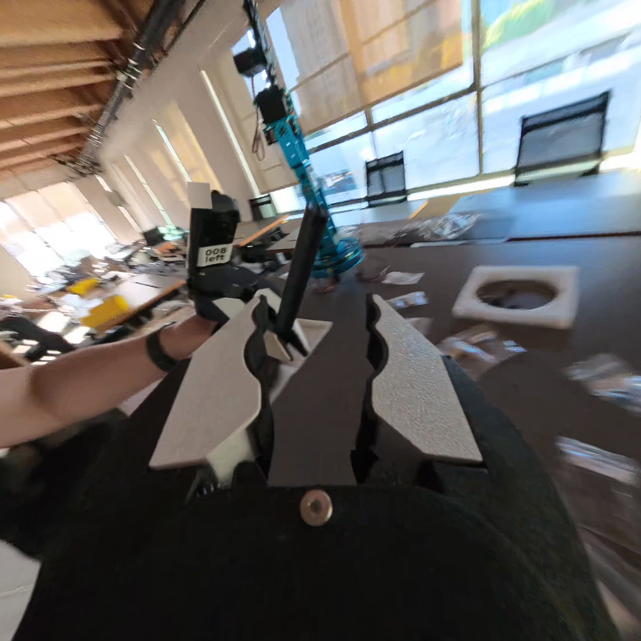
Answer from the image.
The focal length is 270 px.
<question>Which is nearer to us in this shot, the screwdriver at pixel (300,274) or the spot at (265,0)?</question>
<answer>The screwdriver at pixel (300,274)</answer>
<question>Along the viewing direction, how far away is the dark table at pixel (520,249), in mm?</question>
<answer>449 mm</answer>
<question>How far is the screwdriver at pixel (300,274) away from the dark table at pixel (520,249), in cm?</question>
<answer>43.7 cm</answer>
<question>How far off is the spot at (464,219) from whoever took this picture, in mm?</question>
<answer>605 mm</answer>
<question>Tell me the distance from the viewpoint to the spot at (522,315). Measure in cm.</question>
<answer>31.8 cm</answer>
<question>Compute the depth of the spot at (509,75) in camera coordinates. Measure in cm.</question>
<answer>248.1 cm</answer>
